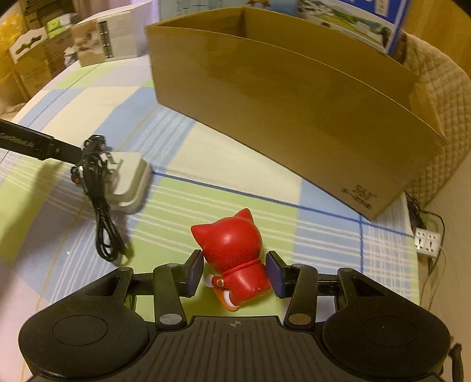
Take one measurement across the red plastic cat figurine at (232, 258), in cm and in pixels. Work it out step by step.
Physical size ≈ 5.4 cm
Endpoints: (222, 218), (244, 302)
Size in pixels = √((244 − 222)² + (302 − 218)²) = 87 px
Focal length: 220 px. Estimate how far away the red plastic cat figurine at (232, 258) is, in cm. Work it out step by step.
Depth = focal length × physical size / size in pixels = 220 × 5.4 / 87 = 13.7 cm
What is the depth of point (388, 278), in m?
0.18
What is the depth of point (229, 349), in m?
0.05
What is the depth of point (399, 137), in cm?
12.9
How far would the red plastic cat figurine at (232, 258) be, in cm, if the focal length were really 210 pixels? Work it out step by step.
Depth = focal length × physical size / size in pixels = 210 × 5.4 / 87 = 13.0 cm
